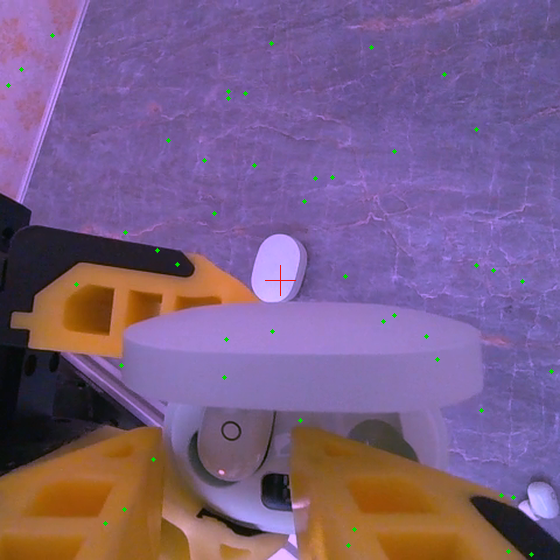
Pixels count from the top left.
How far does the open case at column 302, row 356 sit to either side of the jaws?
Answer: 0.010 metres to the right
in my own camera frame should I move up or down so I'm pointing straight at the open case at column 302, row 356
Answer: Up
